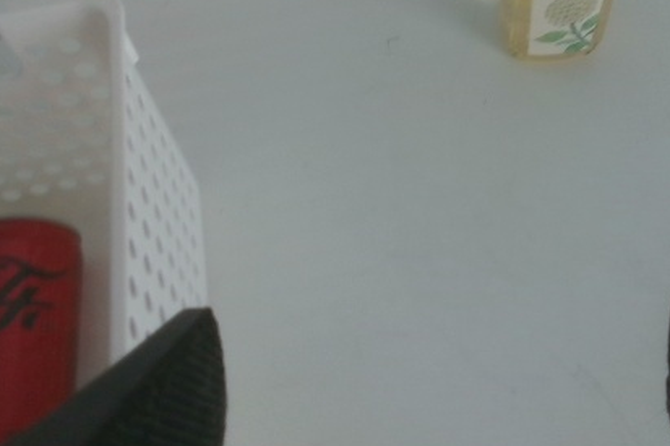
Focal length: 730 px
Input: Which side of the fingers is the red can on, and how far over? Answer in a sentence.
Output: For the fingers to line up with the red can, the hand should shift 18.4 centimetres to the left.
